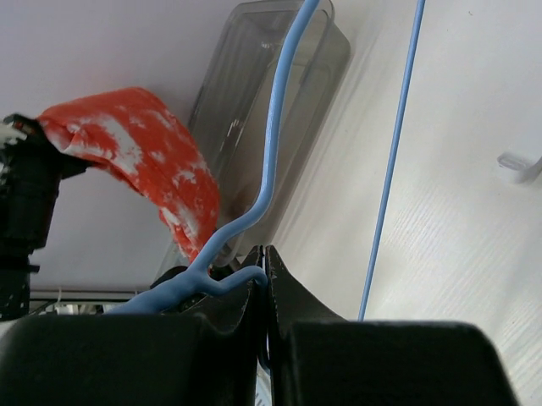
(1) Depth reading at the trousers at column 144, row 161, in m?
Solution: 0.48 metres
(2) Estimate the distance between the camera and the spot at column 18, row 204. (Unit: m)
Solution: 0.37 metres
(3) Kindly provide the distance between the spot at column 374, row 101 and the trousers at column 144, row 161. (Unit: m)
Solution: 0.34 metres
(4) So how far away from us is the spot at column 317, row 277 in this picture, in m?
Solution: 0.48 metres
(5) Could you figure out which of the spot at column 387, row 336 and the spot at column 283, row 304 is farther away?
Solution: the spot at column 283, row 304
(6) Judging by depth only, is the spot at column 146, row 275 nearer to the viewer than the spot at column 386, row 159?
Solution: no
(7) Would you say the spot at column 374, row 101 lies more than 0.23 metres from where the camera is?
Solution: yes
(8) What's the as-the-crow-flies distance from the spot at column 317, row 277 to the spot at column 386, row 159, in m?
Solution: 0.19 metres
